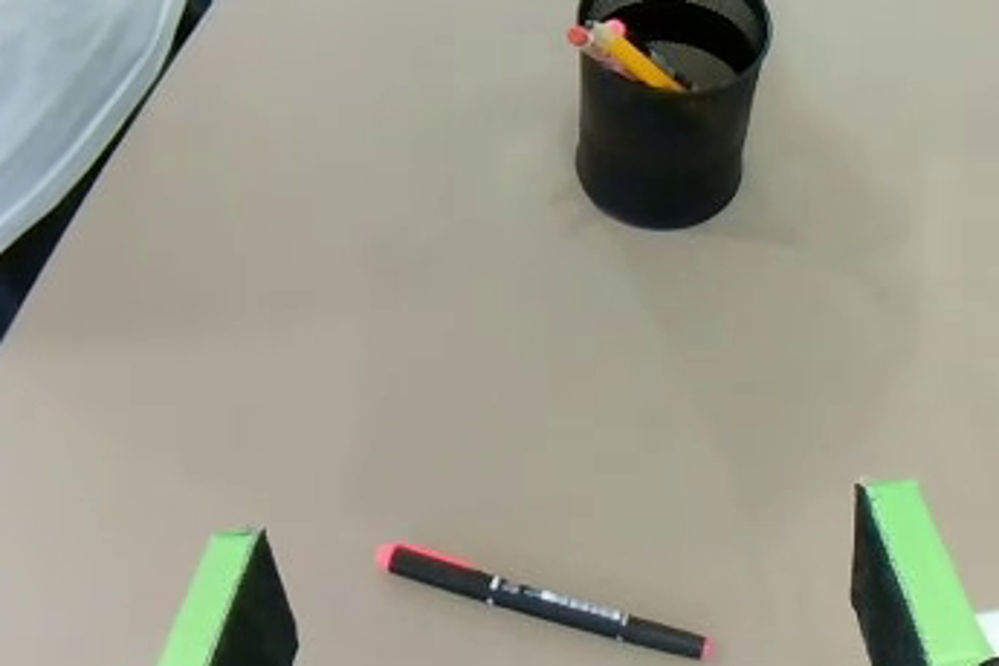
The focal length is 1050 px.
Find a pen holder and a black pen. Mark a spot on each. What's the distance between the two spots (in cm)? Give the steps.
Pen holder: at (658, 149), depth: about 44.8 cm
Black pen: at (403, 560), depth: about 40.4 cm
Gap across the image: about 19.7 cm
Depth gap = 44.8 - 40.4 = 4.4 cm
Total distance = sqrt(gap across the image^2 + depth gap^2) = sqrt(19.7^2 + 4.4^2) = 20.2 cm
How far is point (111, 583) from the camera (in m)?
0.408
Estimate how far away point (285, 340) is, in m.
0.470
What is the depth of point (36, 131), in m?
0.619
